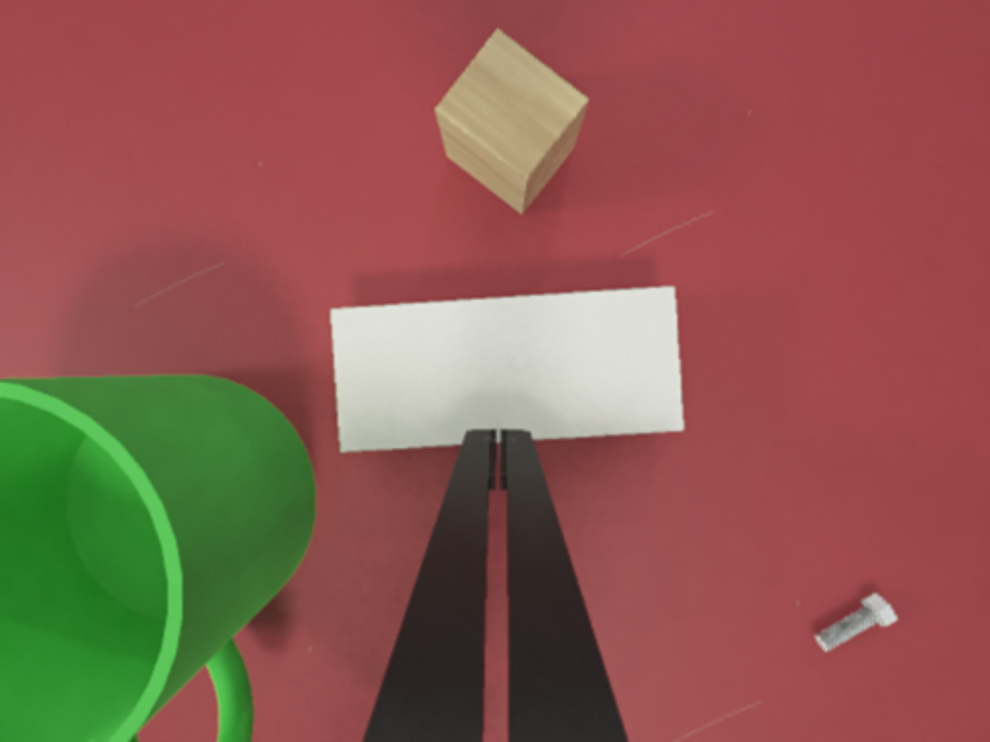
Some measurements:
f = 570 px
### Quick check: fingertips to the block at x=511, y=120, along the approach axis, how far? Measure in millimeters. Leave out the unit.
60

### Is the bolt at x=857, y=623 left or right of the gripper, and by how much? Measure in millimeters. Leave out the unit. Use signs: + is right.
125

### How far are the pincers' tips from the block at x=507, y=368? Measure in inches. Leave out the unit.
1.0

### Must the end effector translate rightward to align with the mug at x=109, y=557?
no

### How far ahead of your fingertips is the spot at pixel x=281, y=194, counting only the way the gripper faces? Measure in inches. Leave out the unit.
3.3

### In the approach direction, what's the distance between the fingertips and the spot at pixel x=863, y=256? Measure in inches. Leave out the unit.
2.8

